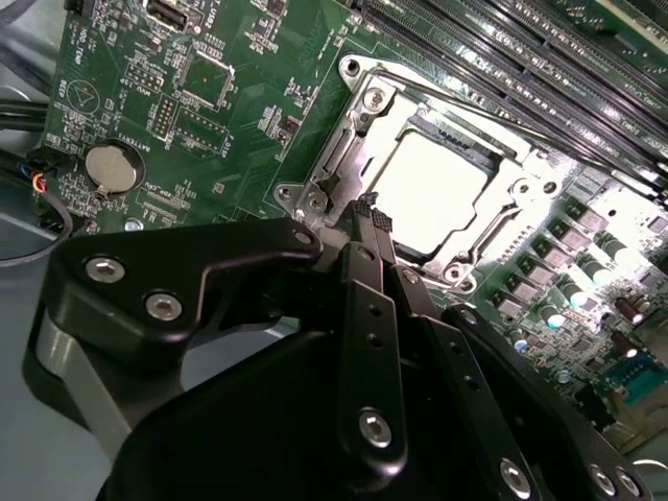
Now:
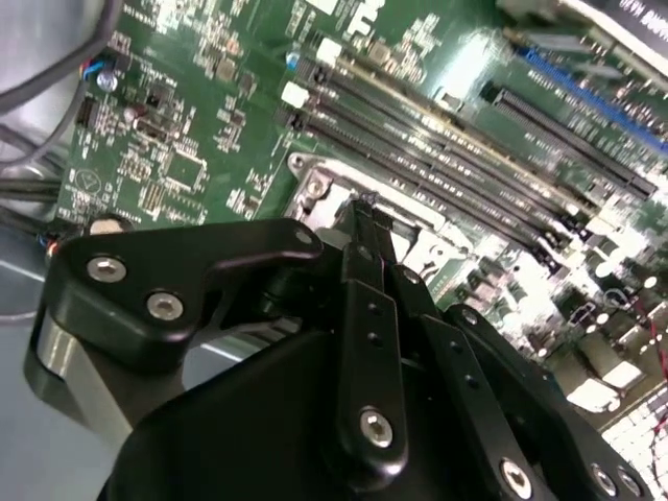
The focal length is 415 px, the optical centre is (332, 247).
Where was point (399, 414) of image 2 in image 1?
on the gripper
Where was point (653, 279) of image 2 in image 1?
out of view
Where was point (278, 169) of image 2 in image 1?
[325, 78]
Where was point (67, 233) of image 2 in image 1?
[56, 163]
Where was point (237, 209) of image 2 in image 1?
[271, 133]
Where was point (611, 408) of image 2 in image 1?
out of view
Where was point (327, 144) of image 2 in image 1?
[391, 41]
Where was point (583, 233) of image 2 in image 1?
out of view
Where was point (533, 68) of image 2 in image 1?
out of view
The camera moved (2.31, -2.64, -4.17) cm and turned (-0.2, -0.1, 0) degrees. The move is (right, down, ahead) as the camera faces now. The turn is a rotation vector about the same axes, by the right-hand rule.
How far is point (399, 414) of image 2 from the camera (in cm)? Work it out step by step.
Same point in image 1: it moves with the camera, so can't triangulate
Depth by eye ≈ 6.9 cm
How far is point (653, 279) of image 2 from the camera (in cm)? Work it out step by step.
Same point in image 1: out of view, so can't triangulate
Depth by eye ≈ 20.5 cm
